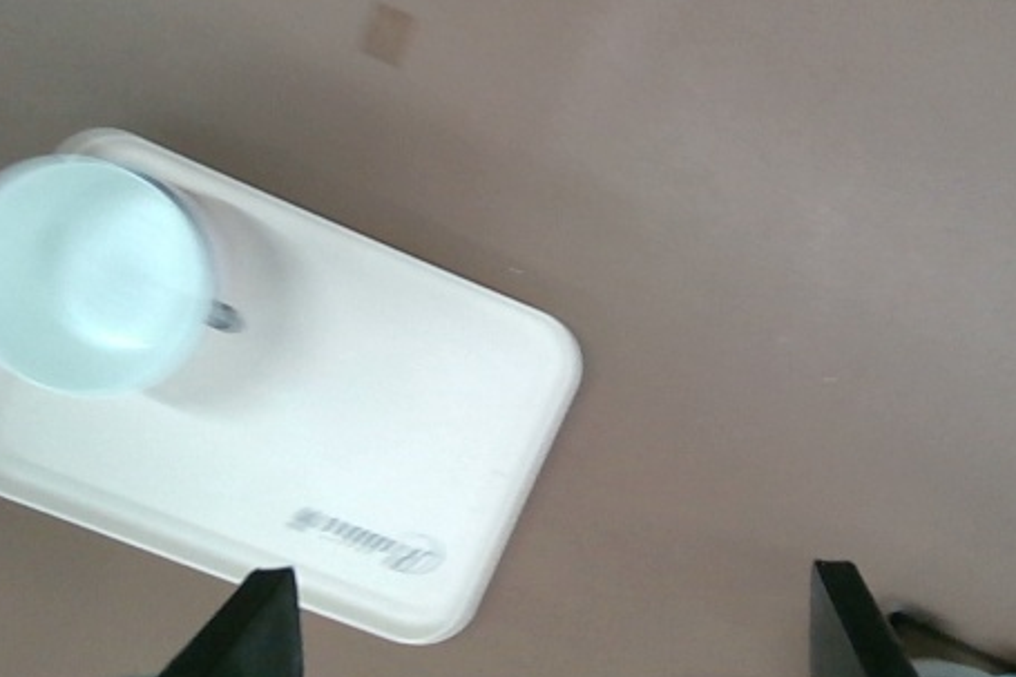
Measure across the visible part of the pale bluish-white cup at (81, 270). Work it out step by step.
Real size ≈ 11.7 cm
Endpoints: (12, 372), (144, 179)
Apparent size = sqrt((144 - 12)^2 + (372 - 179)^2) = 234 px
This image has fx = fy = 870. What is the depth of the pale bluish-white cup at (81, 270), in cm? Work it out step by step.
Depth = focal length * real size / apparent size = 870 * 11.7 / 234 = 43.5 cm
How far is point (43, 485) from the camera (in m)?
0.493
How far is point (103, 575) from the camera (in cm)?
50.5
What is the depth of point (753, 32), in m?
0.490
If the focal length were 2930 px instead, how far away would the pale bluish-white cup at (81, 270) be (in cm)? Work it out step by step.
Depth = focal length * real size / apparent size = 2930 * 11.7 / 234 = 146.5 cm
